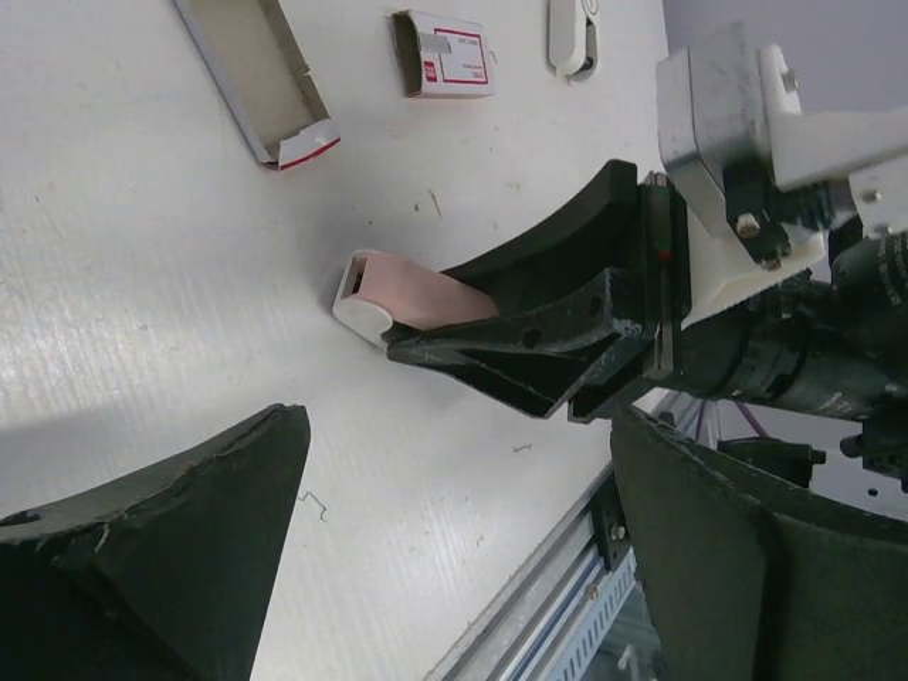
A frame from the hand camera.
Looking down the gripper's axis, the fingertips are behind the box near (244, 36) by 14.4cm.
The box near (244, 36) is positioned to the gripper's left.
